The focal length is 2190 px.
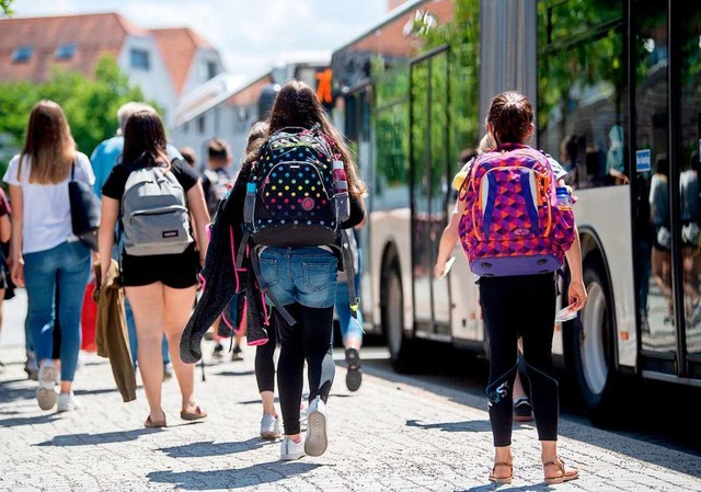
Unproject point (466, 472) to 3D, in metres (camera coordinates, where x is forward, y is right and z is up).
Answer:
(9.99, 0.53, -1.03)

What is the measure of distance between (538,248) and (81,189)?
6.07 metres

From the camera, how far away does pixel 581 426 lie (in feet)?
42.3

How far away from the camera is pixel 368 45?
2222 centimetres

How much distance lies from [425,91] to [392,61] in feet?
5.75

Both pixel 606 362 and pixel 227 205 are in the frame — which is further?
pixel 606 362

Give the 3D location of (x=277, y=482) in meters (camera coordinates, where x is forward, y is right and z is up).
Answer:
(9.73, -0.32, -1.05)

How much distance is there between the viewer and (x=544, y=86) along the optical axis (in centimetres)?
1533

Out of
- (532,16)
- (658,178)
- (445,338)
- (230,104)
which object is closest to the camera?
(658,178)

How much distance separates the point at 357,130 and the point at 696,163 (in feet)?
36.5

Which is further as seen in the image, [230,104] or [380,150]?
[230,104]

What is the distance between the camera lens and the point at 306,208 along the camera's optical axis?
10378 mm

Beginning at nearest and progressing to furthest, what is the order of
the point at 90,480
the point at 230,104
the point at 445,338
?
the point at 90,480 < the point at 445,338 < the point at 230,104

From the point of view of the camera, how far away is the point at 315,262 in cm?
1063

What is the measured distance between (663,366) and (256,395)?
4355 mm

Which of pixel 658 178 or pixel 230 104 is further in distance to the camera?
pixel 230 104

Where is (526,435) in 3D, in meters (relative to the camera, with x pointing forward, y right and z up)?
(11.98, 0.96, -1.04)

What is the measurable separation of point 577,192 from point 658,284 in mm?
1873

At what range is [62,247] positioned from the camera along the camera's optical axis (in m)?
15.0

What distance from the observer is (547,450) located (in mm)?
9443

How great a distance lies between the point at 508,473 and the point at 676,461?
4.78ft

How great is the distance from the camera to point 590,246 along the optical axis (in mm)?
13987

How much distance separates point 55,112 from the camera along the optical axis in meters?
14.9
